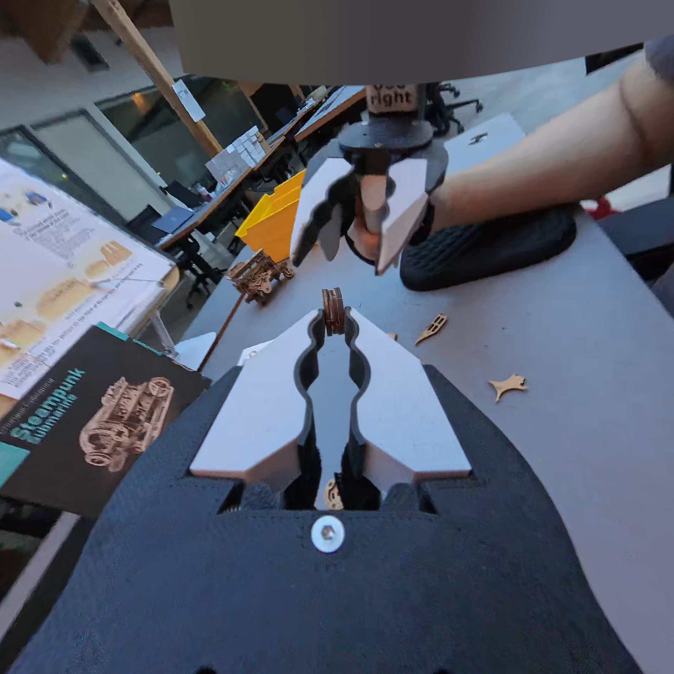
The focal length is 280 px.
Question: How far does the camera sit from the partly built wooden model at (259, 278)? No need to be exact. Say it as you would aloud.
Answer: Fifty-four centimetres.

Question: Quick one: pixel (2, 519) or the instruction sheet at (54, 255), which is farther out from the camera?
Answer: Pixel (2, 519).

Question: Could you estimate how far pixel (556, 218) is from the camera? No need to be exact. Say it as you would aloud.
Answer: Twenty-nine centimetres.

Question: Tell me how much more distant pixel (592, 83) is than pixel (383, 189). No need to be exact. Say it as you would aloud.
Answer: One hundred seventy-six centimetres.

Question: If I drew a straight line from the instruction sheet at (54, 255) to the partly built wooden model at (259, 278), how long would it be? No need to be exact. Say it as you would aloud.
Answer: Twenty-nine centimetres.

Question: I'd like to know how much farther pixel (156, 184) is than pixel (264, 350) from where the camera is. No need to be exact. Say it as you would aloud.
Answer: Four hundred sixty centimetres.

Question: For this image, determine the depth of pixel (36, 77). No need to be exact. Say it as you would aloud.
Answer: Three hundred fifty-six centimetres.

